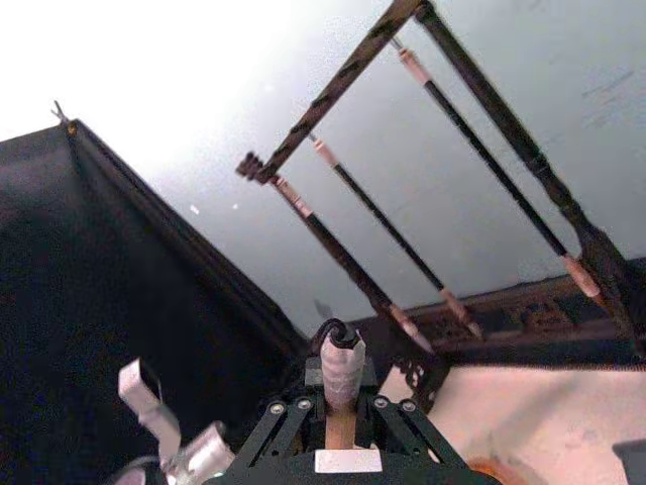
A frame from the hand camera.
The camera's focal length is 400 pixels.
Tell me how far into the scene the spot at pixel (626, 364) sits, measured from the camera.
0.332 m
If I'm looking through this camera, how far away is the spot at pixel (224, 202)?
0.918 m
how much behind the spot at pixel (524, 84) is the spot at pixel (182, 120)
0.410 m
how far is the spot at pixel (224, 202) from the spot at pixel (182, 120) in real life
0.204 m
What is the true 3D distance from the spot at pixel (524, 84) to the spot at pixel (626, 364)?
0.269 m
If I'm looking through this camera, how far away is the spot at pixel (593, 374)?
0.348 m
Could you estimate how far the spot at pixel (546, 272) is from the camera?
0.513 m
